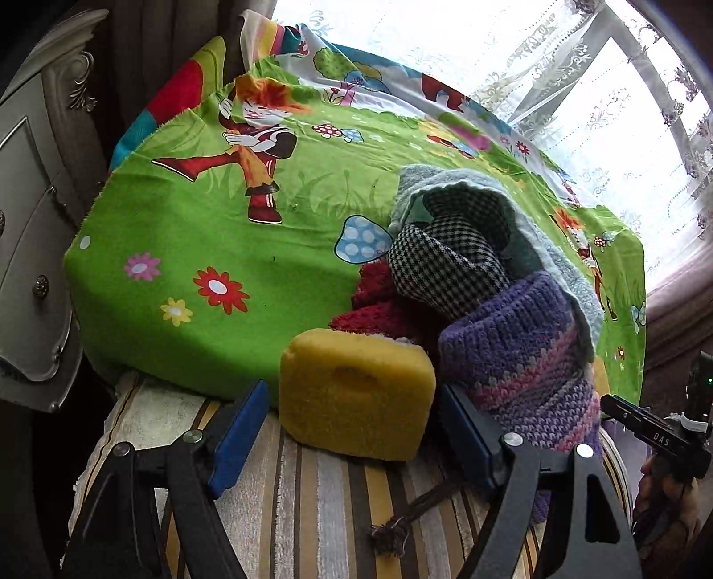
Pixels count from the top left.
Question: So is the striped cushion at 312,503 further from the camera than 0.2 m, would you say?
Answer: No.

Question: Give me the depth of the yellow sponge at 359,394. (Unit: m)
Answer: 0.108 m.

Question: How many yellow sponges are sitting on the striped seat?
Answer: There is one yellow sponge.

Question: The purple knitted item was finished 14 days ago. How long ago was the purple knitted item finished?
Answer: The purple knitted item was finished 14 days ago.

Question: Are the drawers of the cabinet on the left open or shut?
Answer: The cabinet's drawers are shut.

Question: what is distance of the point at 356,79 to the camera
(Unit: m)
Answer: 0.404 m.

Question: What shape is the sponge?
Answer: A rectangle with rounded corners

